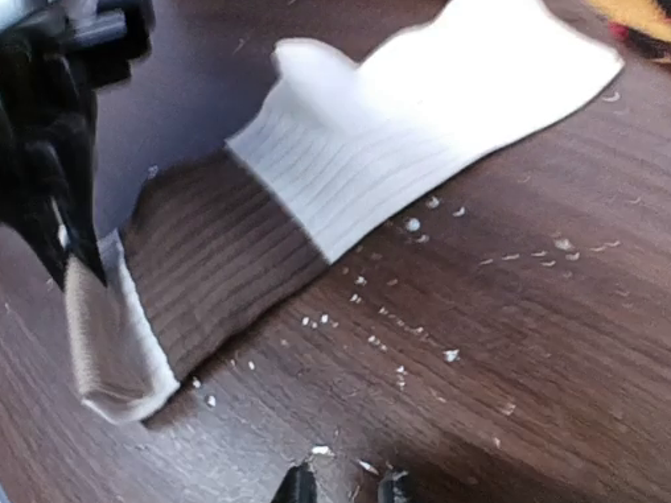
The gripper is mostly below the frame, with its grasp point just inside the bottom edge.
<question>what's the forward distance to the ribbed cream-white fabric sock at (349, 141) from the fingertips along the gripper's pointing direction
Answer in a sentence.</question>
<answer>Looking down the gripper's axis, the fingertips are behind the ribbed cream-white fabric sock at (349, 141) by 10.1 cm.</answer>
